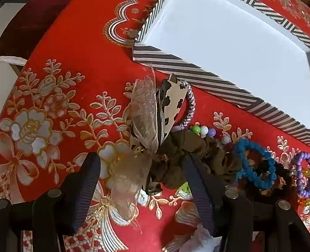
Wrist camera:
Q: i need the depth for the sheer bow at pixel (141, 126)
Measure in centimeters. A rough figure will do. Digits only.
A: 14
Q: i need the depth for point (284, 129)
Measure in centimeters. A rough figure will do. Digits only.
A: 21
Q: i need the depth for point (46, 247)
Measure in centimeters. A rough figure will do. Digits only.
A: 5
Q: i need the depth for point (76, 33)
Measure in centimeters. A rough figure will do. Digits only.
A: 21
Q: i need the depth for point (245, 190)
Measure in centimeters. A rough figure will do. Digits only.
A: 18
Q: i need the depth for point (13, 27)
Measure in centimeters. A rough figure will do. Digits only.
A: 54
